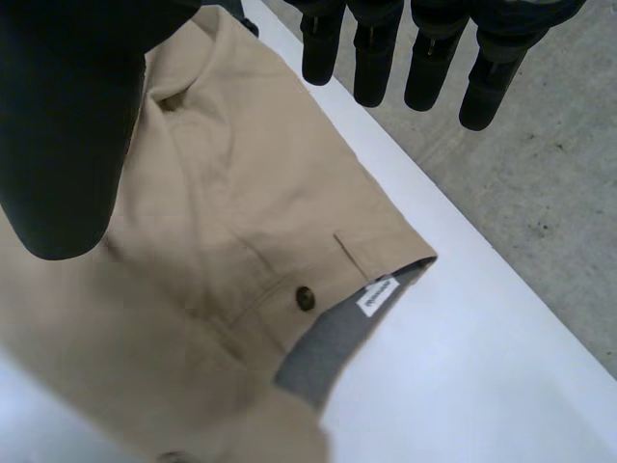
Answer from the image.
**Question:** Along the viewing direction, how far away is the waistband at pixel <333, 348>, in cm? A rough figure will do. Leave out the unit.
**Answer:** 28

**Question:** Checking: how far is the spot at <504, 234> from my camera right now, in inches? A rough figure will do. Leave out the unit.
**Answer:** 24

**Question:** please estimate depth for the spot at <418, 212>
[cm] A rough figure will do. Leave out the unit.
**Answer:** 55

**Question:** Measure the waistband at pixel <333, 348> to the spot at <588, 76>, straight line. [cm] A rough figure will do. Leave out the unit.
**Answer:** 51

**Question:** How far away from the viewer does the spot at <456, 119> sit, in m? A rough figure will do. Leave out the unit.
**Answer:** 0.62

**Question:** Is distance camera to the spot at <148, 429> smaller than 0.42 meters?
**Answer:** yep

